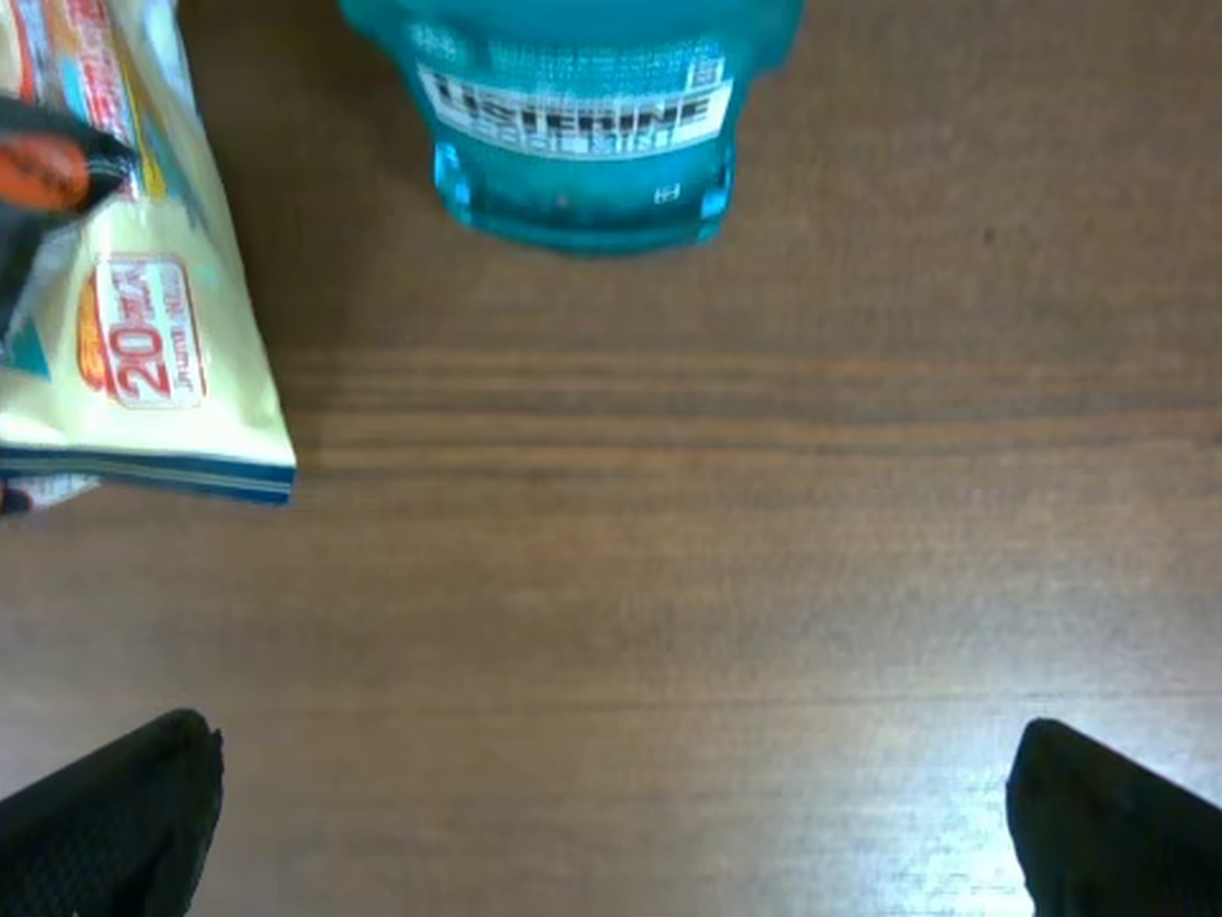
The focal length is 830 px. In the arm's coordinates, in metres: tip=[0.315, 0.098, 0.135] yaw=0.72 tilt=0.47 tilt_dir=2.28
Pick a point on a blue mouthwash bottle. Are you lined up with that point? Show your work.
Blue mouthwash bottle: at (581, 92)
Spot straight below the gripper: (609, 597)
Error right in the picture ≈ -0.006 m
Error up in the picture ≈ 0.096 m
Picture right, in the arm's axes = (cos(yaw), sin(yaw)) = (cos(0.72), sin(0.72)) = (0.752, 0.659)
Picture up, in the arm's axes = (-sin(yaw), cos(yaw)) = (-0.659, 0.752)
Move = error right × picture right + error up × picture up = -0.006 × (0.752, 0.659) + 0.096 × (-0.659, 0.752) = (-0.068, 0.068) m
Target = tip + move = (0.315, 0.098) + (-0.068, 0.068) = (0.247, 0.166) m
Length of the move = √((-0.068)² + 0.068²) = 0.096 m
Lined up (within 0.02 m)? 0.096 ≥ 0.02, so no
